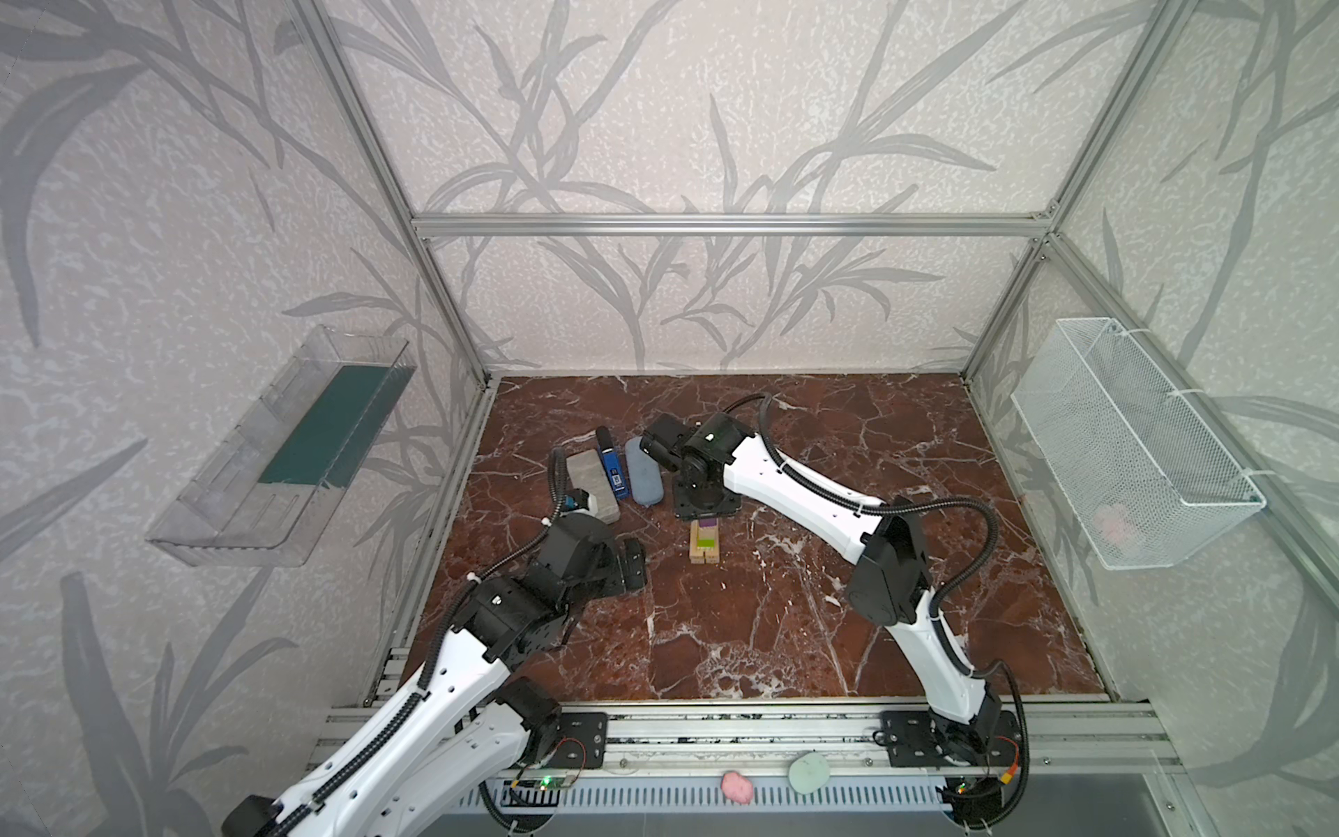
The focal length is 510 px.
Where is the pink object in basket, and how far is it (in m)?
(1109, 518), 0.771 m
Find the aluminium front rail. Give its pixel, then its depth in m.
(752, 741), 0.766 m
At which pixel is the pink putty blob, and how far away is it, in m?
(738, 789), 0.694 m
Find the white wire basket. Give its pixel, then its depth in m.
(1164, 500), 0.613 m
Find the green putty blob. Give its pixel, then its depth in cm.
(809, 773), 70.5 cm
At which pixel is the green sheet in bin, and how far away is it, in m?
(340, 429), 0.657 m
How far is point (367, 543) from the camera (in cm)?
87.6
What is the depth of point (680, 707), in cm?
78.9
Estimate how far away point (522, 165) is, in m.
0.901
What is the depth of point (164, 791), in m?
0.546
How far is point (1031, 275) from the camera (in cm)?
103.7
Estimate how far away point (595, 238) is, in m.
1.017
